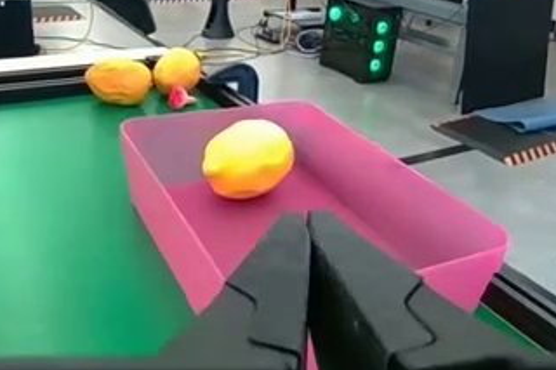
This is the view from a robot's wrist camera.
(1) gripper aperture needed for the yellow lemon at (x=251, y=153)? Use millimetres. Format: JSON
Solution: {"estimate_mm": 79}
(2) Estimate the true distance between the pink basket at (x=348, y=179) and the yellow lemon at (x=251, y=153). Use millimetres. Format: JSON
Solution: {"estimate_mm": 86}
